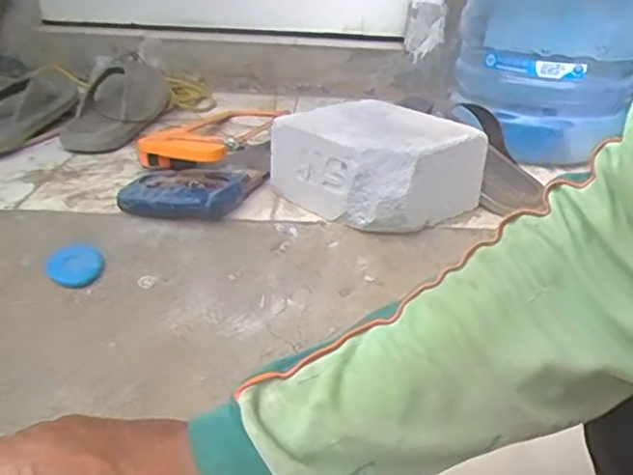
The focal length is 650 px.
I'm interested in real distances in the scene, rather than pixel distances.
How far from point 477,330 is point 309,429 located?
3.71 inches

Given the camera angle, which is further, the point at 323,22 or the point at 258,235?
the point at 323,22

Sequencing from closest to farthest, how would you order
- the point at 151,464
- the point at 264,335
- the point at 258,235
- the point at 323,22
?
1. the point at 151,464
2. the point at 264,335
3. the point at 258,235
4. the point at 323,22

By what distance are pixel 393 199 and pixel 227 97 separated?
0.634m

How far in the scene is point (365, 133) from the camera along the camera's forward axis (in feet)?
2.402

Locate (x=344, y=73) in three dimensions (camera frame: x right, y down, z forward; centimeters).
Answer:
(5.7, -32.5, 128.3)

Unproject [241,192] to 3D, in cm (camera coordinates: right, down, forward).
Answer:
(-9.1, -5.5, 78.6)

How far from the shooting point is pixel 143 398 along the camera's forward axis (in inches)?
22.82

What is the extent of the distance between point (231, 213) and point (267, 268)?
10.0 centimetres

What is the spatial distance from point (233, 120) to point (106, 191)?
1.143ft

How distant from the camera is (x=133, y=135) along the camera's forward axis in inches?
37.82

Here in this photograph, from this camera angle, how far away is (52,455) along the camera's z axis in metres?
0.296

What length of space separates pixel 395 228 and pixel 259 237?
0.501 feet

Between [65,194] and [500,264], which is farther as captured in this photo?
[65,194]

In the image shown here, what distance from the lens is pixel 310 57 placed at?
1.264 meters

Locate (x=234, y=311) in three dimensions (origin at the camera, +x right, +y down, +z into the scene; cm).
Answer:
(-8.3, 7.5, 65.4)

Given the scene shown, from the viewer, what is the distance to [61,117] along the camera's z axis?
101.0cm

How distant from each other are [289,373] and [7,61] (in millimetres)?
1181

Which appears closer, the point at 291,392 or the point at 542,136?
the point at 291,392

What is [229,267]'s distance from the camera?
2.278ft

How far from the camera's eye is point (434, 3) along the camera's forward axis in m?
1.244

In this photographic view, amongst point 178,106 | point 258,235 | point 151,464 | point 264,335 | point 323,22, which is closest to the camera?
point 151,464

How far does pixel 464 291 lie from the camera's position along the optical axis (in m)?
0.328
